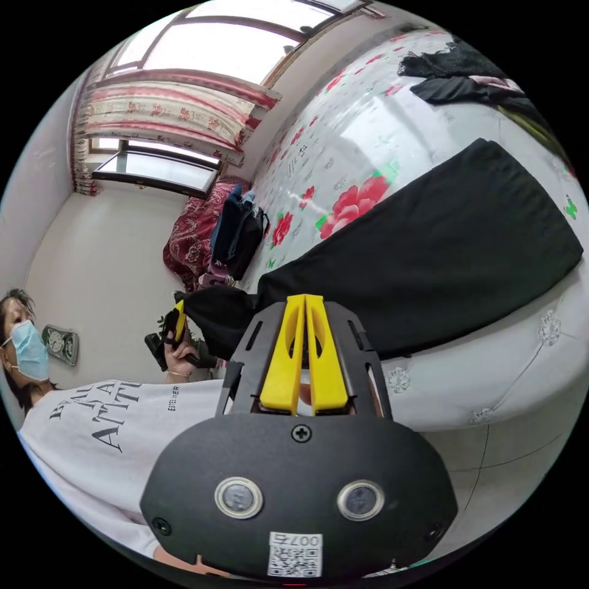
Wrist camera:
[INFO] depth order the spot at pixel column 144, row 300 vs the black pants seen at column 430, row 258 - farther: The spot at pixel column 144, row 300.
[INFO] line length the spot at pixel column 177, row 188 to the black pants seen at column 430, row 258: 1.940 meters.
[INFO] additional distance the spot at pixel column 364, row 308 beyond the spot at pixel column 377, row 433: 0.198 meters.
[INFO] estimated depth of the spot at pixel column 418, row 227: 0.182 meters.
